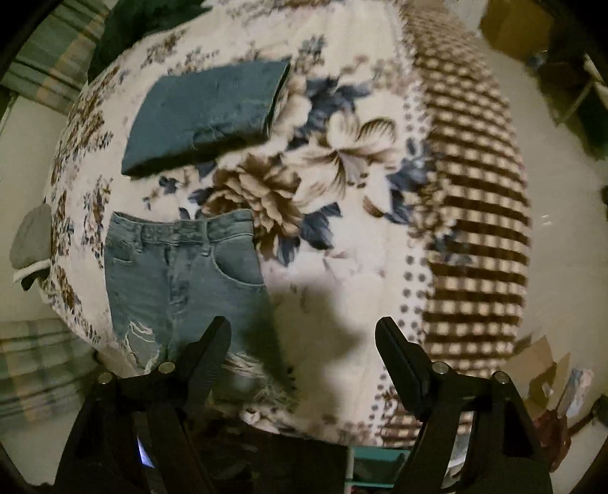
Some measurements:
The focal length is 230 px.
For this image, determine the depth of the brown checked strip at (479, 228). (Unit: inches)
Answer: 7.2in.
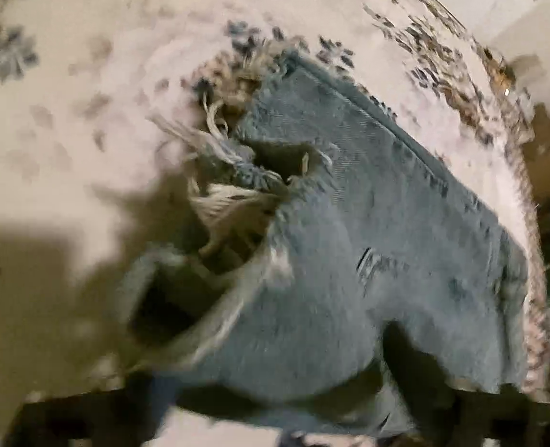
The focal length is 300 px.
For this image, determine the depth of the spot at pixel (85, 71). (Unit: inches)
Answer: 7.2in.
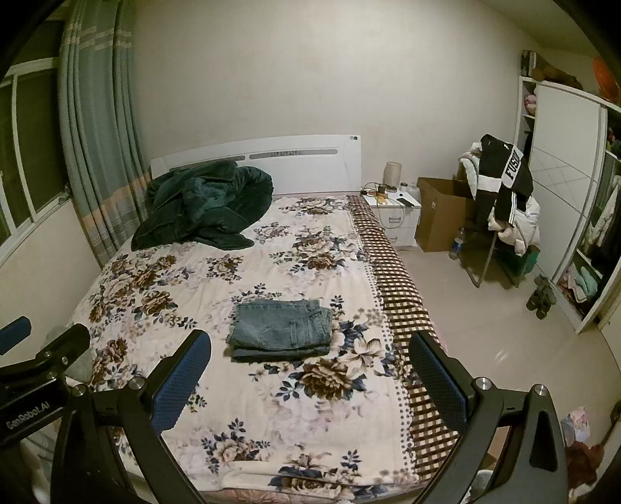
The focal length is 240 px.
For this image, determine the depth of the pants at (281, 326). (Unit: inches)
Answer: 31.5in.
